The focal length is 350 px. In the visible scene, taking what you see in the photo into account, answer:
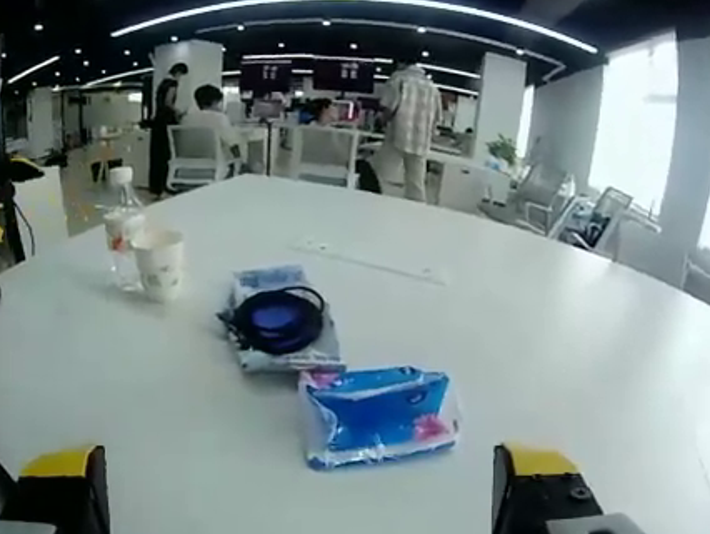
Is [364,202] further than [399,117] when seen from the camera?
No

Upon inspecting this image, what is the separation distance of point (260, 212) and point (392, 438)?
66.8 cm

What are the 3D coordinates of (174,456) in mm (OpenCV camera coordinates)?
(-140, 150, 222)

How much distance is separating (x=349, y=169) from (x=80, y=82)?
5.742m

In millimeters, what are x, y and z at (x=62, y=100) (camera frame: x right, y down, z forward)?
(-4928, -3164, 4078)

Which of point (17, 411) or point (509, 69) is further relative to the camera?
point (509, 69)

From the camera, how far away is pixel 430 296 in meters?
0.550

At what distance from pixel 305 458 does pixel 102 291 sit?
1.274ft

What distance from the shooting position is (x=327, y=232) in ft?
2.452

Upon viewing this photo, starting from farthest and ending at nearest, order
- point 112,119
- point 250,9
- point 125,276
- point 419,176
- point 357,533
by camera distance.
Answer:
point 112,119, point 250,9, point 419,176, point 125,276, point 357,533

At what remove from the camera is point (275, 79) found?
10.801ft

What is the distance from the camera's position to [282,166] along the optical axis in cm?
415.4

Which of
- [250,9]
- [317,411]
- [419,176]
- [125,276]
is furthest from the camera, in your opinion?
[250,9]

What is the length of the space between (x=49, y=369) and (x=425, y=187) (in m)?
3.264

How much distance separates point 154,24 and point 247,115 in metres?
2.927

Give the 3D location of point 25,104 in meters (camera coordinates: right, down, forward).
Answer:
(-5.378, -3.062, 3.512)

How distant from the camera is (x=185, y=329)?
0.377 meters

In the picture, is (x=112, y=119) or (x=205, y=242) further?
(x=112, y=119)

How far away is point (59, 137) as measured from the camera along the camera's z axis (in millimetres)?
4217

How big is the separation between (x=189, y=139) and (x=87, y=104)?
4.124 meters

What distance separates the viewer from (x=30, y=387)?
227 mm

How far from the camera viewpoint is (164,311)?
15.88 inches

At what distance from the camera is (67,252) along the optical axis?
19.87 inches
